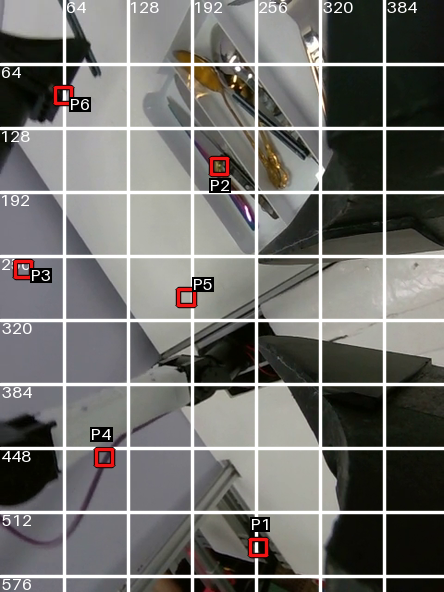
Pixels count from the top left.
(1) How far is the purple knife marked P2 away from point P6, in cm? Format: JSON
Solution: {"result_cm": 20}
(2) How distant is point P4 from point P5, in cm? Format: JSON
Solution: {"result_cm": 36}
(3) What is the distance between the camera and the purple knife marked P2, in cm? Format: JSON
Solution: {"result_cm": 49}
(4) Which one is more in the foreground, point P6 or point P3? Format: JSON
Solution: {"result": "point P6"}
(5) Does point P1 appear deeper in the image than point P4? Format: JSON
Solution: {"result": true}
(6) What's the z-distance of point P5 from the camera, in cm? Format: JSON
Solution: {"result_cm": 68}
